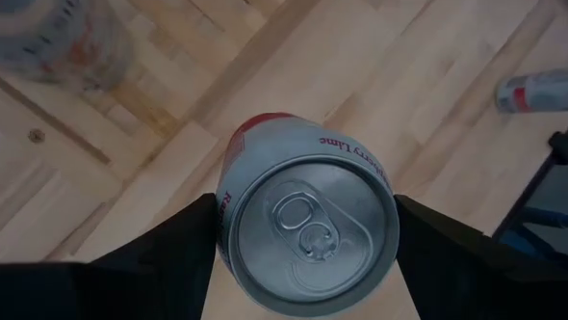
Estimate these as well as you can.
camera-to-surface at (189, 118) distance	14.3 inches
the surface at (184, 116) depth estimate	7.9 inches
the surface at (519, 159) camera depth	20.0 inches
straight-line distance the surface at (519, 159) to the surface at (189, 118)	20.4 inches
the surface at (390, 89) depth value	17.0 inches
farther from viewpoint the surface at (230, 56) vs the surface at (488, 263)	The surface at (230, 56)
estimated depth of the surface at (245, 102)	14.9 inches
